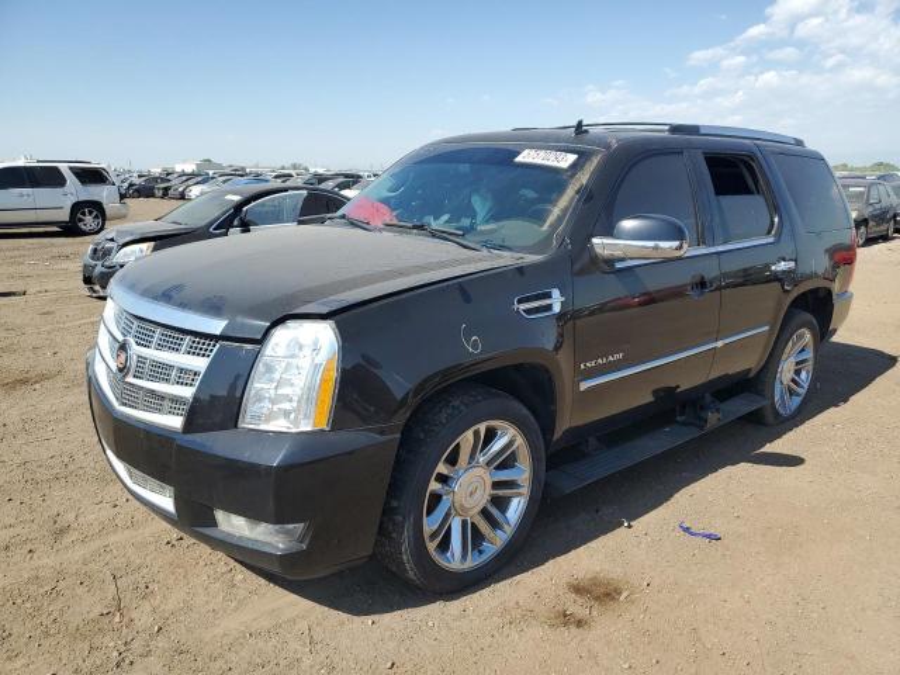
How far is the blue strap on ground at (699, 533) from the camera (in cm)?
360.2
